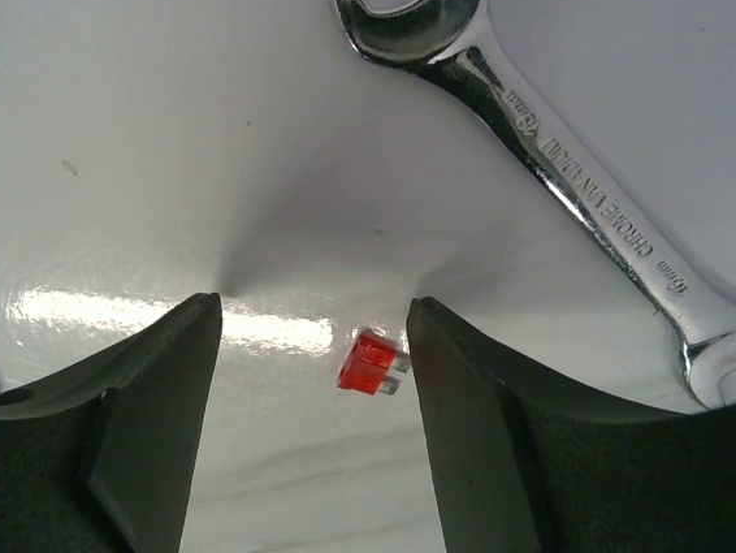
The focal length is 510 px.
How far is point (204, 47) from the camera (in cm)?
12.8
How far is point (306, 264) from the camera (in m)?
0.150
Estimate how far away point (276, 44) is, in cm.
12.7
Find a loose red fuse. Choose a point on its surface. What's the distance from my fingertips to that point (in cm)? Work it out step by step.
Where the fingertips would meet: pixel (304, 306), depth ≈ 14.9 cm
Loose red fuse: pixel (372, 364), depth ≈ 16.0 cm
Ahead = object depth - fingertip depth = 16.0 - 14.9 = 1.1 cm
Right of the fingertips ≈ 2.1 cm
Down from the fingertips ≈ 2.0 cm
Total distance = √(ahead² + right² + down²) = √(1.1² + 2.1² + 2.0²) = 3.1 cm
